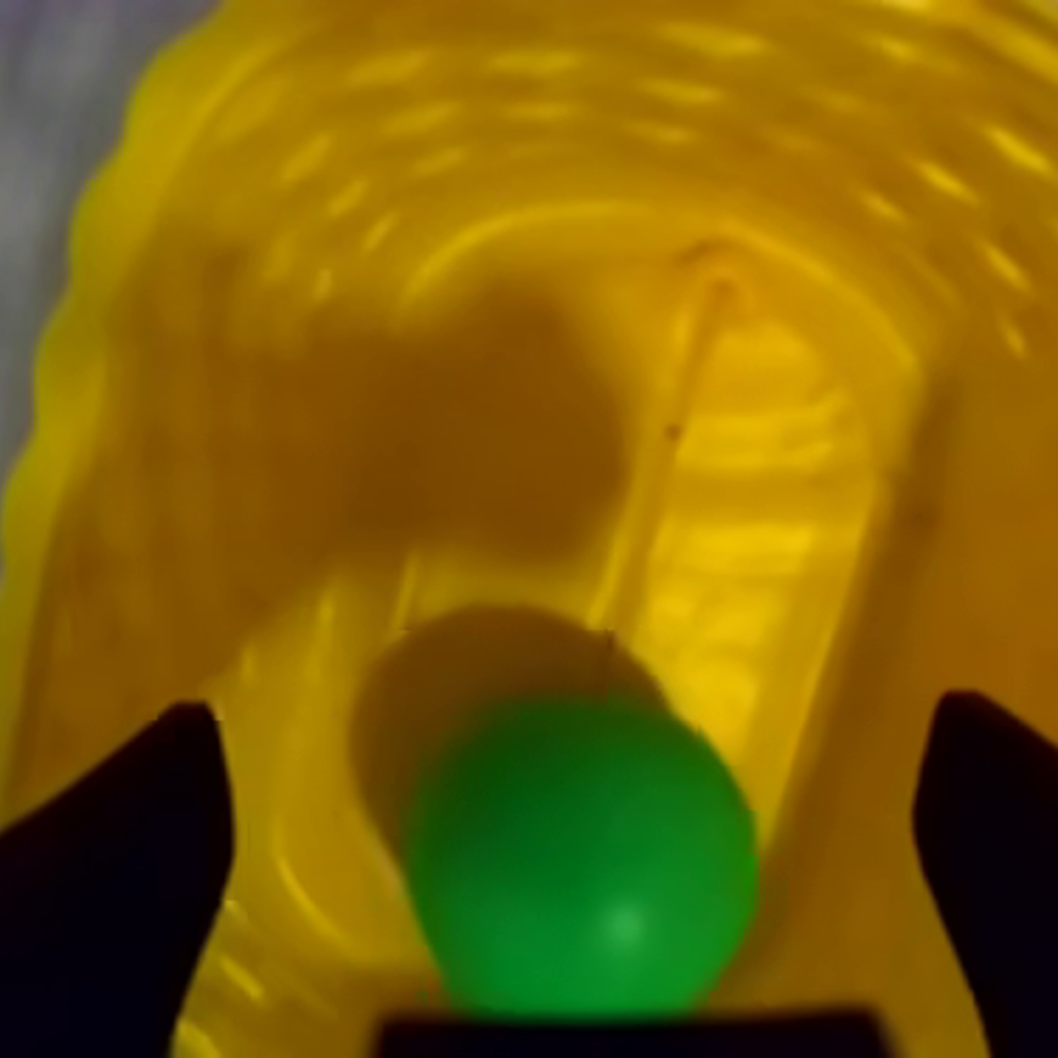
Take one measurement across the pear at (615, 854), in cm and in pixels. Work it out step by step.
True size ≈ 6.4 cm
Edge pixels: (406, 870), (751, 844)
Apparent size = √((751 - 406)² + (870 - 844)²) = 346 px
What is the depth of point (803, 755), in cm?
24.0
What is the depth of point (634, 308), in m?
0.213
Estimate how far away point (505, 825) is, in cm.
18.3
